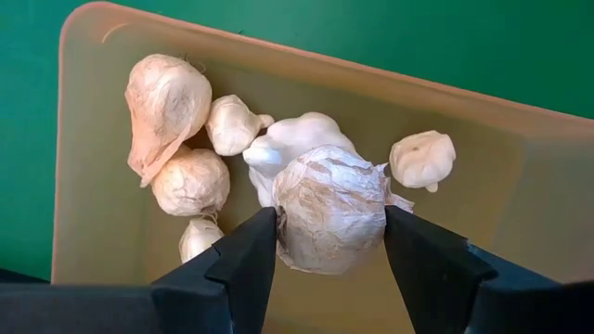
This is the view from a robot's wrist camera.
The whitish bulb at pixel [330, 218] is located 1.1cm from the end effector's fingertips.
